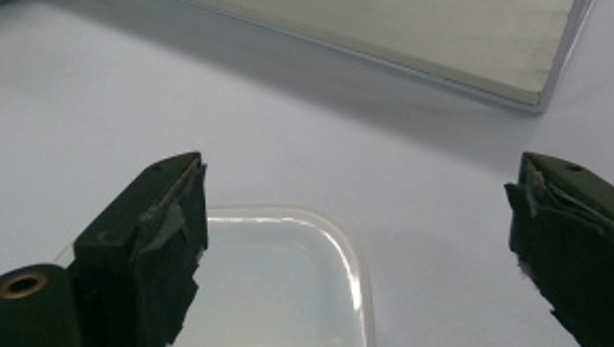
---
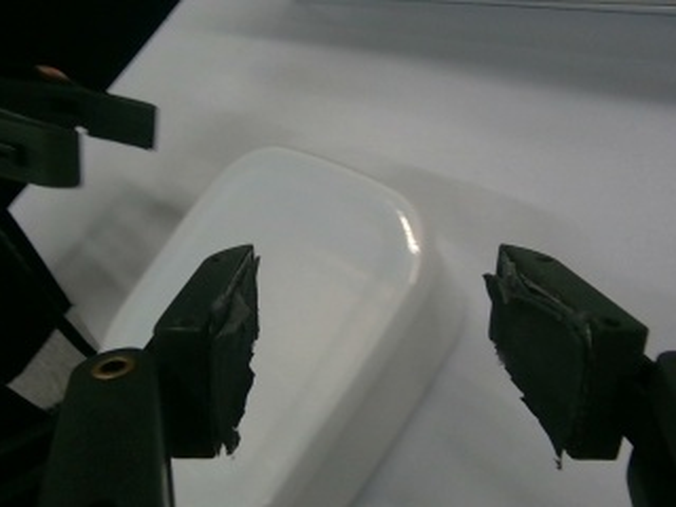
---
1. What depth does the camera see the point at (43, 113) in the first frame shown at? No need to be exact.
It's about 31 cm away.
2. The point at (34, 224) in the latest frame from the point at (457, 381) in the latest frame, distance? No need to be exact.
Estimated: 39 cm.
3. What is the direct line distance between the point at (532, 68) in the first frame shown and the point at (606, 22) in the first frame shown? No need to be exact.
Straight line: 7 cm.
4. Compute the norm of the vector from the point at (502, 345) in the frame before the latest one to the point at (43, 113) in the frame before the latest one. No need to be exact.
My estimate is 31 cm.
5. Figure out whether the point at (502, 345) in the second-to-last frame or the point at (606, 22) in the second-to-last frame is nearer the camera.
I'd say the point at (502, 345) in the second-to-last frame.
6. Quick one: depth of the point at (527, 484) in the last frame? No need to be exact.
Close to 15 cm.
